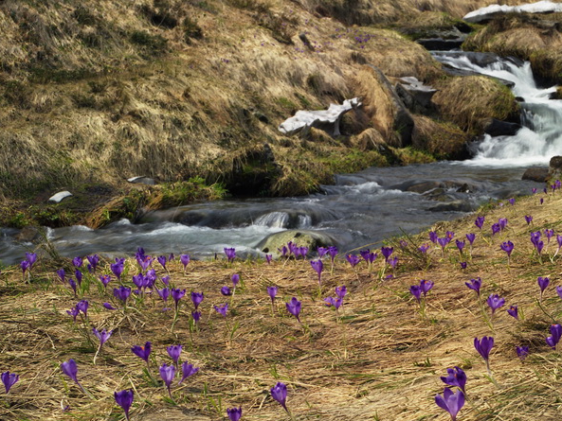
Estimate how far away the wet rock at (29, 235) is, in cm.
714.1
